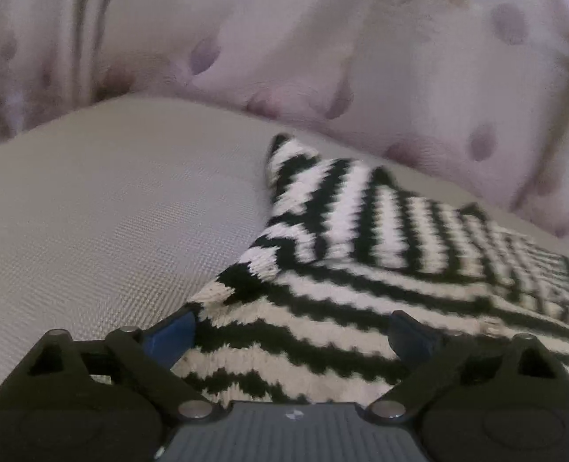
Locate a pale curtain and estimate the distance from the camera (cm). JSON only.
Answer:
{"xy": [297, 51], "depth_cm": 47.3}

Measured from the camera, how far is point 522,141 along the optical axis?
0.473 meters

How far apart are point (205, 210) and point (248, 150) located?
0.159m

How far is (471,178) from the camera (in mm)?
535

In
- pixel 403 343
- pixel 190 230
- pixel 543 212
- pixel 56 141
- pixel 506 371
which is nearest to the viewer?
pixel 506 371

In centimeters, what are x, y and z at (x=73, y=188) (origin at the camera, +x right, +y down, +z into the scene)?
(-19.1, -3.8, 25.1)

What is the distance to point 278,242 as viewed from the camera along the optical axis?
0.209 metres

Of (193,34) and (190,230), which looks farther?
(193,34)

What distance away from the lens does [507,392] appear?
54 millimetres

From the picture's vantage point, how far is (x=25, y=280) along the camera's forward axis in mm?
162

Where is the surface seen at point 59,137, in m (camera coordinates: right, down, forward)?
(-0.280, -0.116, 0.326)

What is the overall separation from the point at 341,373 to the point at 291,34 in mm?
492

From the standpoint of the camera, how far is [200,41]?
0.484 metres

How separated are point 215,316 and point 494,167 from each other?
1.885 feet

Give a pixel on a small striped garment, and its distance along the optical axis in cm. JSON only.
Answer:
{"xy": [368, 259], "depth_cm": 24.5}

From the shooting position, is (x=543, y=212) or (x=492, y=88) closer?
(x=492, y=88)

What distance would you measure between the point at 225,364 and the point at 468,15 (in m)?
0.556

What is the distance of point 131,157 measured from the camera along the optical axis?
321mm

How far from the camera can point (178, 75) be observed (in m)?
0.524

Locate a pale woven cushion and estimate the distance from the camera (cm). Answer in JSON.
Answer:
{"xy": [99, 214], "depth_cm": 23.4}
